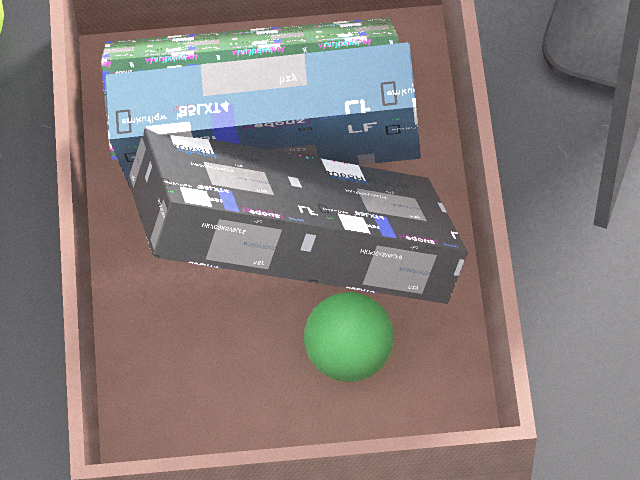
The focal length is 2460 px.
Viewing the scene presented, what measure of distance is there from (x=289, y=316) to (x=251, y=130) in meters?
0.15

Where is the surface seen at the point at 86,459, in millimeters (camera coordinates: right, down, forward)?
(-131, 124, 1386)

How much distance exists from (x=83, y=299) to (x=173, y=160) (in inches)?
4.56

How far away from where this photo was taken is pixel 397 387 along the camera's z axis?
59.76 inches

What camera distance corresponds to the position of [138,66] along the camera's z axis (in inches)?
60.03

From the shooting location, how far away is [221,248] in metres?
1.39

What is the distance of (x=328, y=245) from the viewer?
1406 mm

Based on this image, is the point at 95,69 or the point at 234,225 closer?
the point at 234,225

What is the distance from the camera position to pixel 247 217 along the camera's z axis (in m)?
1.38

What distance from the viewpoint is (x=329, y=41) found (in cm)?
152.7

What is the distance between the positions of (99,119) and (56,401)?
0.665 feet

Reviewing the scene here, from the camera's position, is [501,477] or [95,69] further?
[95,69]

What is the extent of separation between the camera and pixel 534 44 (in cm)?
164.0

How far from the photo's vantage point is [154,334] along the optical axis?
153.9 centimetres

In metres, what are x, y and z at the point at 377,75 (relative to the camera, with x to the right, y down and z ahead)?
(0.034, -0.096, 1.440)

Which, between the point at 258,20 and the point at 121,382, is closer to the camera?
the point at 121,382

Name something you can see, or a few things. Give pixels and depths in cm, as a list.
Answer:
- ball [348,337]: 147.7 cm

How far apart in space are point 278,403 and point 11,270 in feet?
0.64
